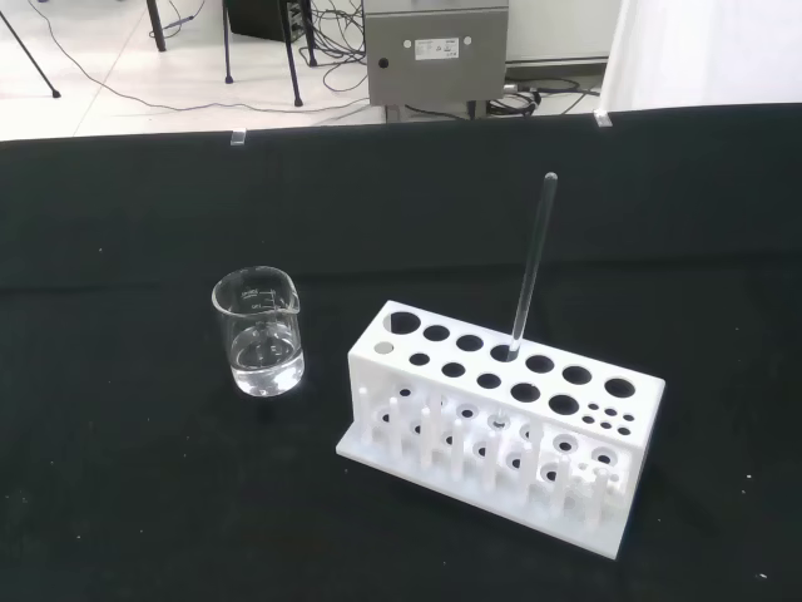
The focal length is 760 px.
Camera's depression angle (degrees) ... 40
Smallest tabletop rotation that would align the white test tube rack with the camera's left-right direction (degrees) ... 27
